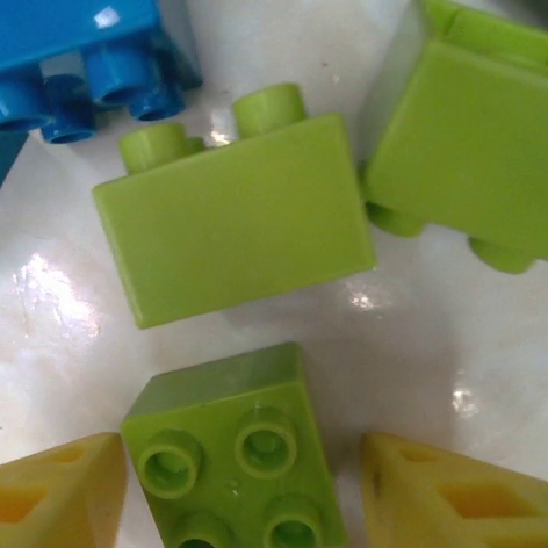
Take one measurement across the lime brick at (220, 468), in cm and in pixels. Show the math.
True size: about 3.0 cm
Endpoints: (143, 488), (321, 444)
Size in pixels = sqrt((321 - 143)^2 + (488 - 444)^2) = 183 px
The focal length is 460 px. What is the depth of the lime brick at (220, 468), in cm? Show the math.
Depth = focal length * true size / size in pixels = 460 * 3.0 / 183 = 7.5 cm
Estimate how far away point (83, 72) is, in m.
0.061
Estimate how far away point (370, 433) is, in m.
0.088
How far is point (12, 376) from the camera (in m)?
0.097
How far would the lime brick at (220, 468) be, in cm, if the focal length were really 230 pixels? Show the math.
Depth = focal length * true size / size in pixels = 230 * 3.0 / 183 = 3.8 cm
